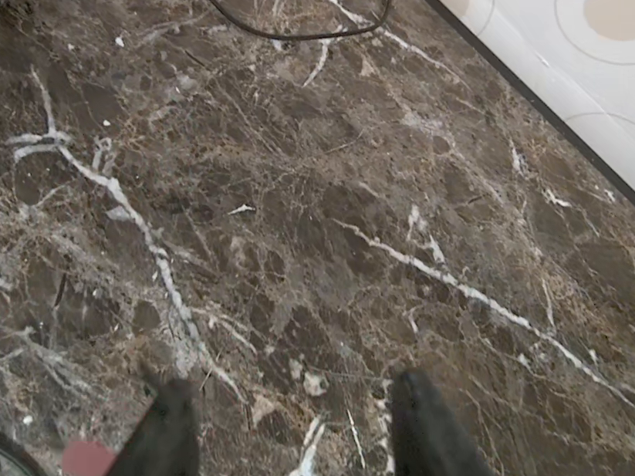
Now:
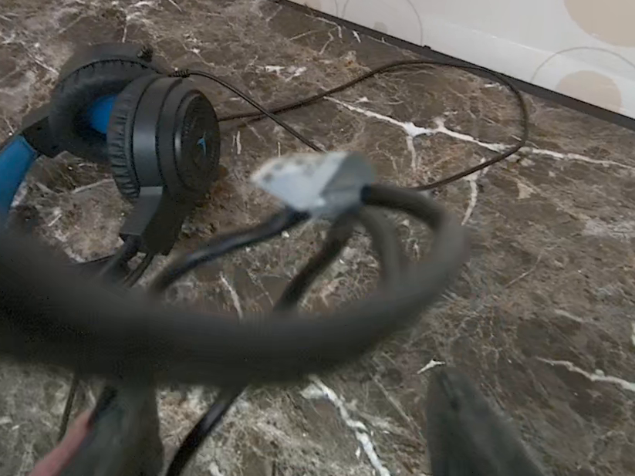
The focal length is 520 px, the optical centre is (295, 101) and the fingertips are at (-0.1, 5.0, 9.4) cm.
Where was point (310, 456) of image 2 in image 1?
[105, 273]
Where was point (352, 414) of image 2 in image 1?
[156, 241]
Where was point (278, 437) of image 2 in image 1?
[73, 251]
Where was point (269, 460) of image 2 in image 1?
[60, 272]
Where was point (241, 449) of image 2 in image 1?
[29, 257]
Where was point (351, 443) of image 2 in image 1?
[149, 267]
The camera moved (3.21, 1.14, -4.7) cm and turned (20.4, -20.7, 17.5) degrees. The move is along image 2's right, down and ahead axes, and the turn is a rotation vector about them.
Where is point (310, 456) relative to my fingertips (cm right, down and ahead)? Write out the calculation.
Same point in image 1: (105, 273)
Lens distortion: small, but non-square pixels can throw off triangulation
Depth by eye ≈ 30.5 cm
Right of the camera ≈ 0.9 cm
Down from the camera ≈ 19.5 cm
Offset = (right, down, depth) − fingertips = (0.9, 19.5, 30.5) − (-0.1, 5.0, 9.4) = (1.0, 14.5, 21.1) cm
Between the fingers? no
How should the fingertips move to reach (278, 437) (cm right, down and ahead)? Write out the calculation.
Same point in image 1: (73, 251)
Lens distortion: small, but non-square pixels can throw off triangulation
Depth by eye ≈ 31.3 cm
Right of the camera ≈ -1.1 cm
Down from the camera ≈ 18.9 cm
Offset = (right, down, depth) − fingertips = (-1.1, 18.9, 31.3) − (-0.1, 5.0, 9.4) = (-1.0, 13.9, 21.9) cm
Between the fingers? no
